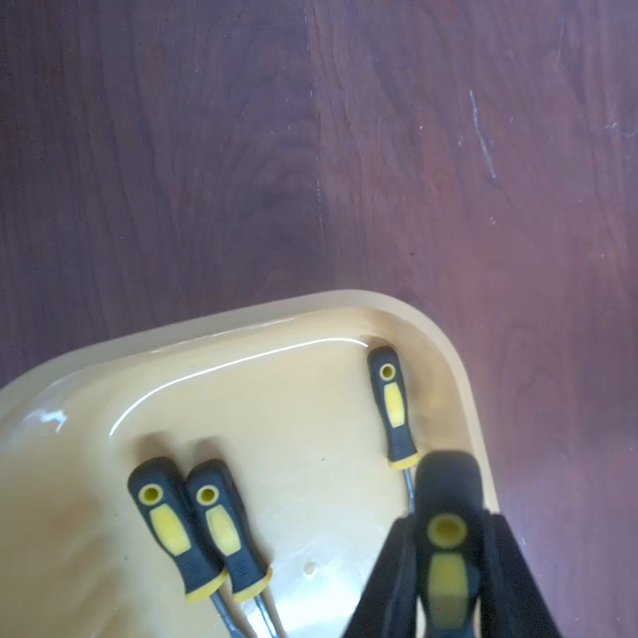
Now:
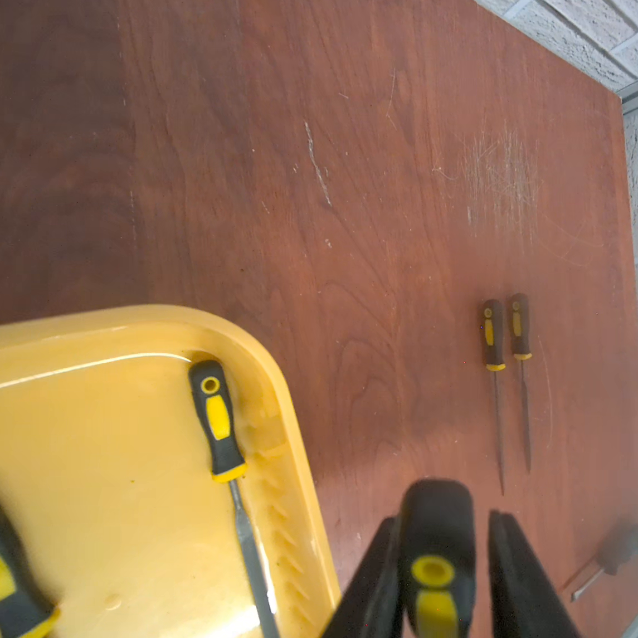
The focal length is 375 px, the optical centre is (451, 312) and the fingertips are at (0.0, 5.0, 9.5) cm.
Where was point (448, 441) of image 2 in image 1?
[622, 447]
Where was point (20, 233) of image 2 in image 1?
[237, 226]
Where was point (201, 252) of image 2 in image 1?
[376, 237]
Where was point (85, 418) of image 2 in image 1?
[287, 397]
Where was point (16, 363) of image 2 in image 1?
[237, 344]
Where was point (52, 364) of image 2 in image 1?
[262, 346]
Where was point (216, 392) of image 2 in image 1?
[392, 379]
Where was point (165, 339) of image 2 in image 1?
[349, 324]
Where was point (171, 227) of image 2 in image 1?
[350, 213]
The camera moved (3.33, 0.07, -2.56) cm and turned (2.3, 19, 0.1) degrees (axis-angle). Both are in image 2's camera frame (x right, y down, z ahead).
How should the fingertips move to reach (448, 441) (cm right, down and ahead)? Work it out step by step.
Same point in image 1: (622, 447)
Lens distortion: small
With the camera's turn undone = (622, 447) rotated by (-2.3, -19, -0.1) degrees = (489, 452)
Parallax in x = 489 - 448 = 41 px
Pixels from centre = 489 - 451 = 38 px
Depth = (focal length × move right - pixels from centre × move ahead) / parallax = (375 × 3.33 - 38 × (-2.56)) / 41 = (1248.75 - (-97.28)) / 41 = 1346.03 / 41 = 32.8 cm
Right of the camera ≈ -0.3 cm
Down from the camera ≈ 10.5 cm
From the fingertips = (right, down, depth) - fingertips = (-0.3, 10.5, 32.8) - (0.0, 5.0, 9.5) = (-0.3, 5.5, 23.3) cm
Between the fingers? no
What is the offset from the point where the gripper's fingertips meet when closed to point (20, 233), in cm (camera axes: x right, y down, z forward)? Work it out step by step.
Same point in image 1: (237, 226)
Lens distortion: small, but non-square pixels can throw off triangulation
Depth by eye ≈ 16.9 cm
Right of the camera ≈ -19.6 cm
Down from the camera ≈ -3.4 cm
From the fingertips = (right, down, depth) - fingertips = (-19.6, -3.4, 16.9) - (0.0, 5.0, 9.5) = (-19.6, -8.4, 7.4) cm
Between the fingers? no
